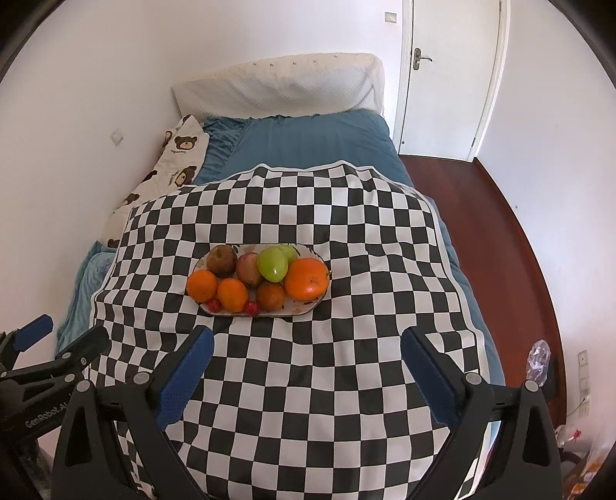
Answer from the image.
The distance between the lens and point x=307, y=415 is 30.2 cm.
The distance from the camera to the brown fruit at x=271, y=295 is 40.6 cm.
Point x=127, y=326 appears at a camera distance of 39.2 cm.
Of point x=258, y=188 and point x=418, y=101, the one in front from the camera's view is point x=258, y=188.
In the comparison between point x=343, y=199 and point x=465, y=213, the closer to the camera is point x=343, y=199.
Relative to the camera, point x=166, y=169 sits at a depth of 115.7 cm.
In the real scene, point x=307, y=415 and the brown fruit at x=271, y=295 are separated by 21.1 cm, point to point.
